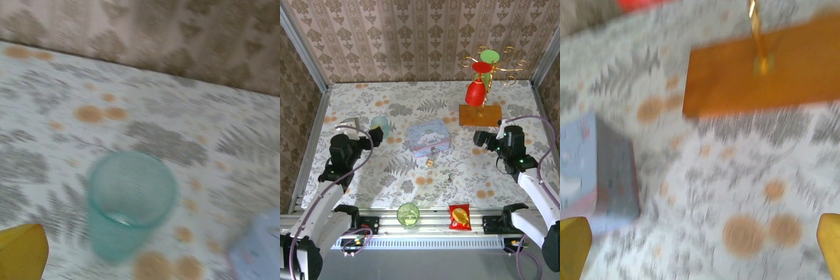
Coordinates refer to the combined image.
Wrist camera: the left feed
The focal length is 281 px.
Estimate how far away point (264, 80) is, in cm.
64.1
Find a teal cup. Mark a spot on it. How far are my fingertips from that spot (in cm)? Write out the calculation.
Where the fingertips would meet: pixel (185, 234), depth ~ 9.4 cm
Teal cup: pixel (128, 202), depth ~ 27.4 cm
Ahead = object depth - fingertip depth = 27.4 - 9.4 = 18.0 cm
Right of the fingertips ~ -5.2 cm
Down from the fingertips ~ 3.4 cm
Distance = sqrt(ahead**2 + right**2 + down**2) = sqrt(18.0**2 + (-5.2)**2 + 3.4**2) = 19.0 cm
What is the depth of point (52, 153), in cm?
34.9
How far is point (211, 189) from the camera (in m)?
0.390
